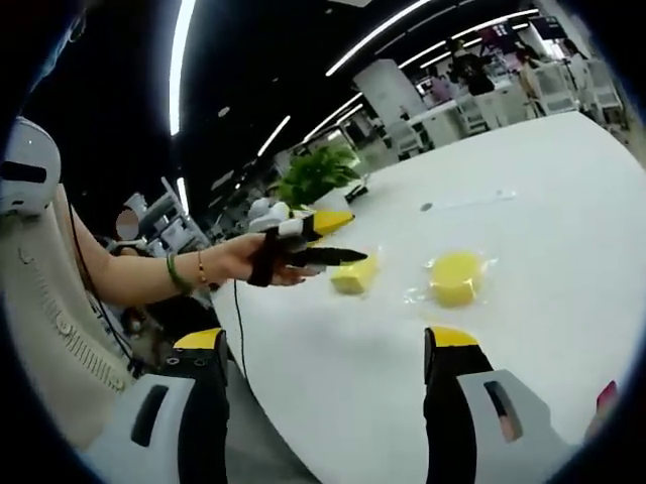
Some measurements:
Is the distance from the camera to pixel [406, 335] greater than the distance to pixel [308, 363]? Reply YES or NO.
NO
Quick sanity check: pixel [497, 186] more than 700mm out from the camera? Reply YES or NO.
NO
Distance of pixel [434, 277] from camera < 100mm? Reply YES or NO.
NO
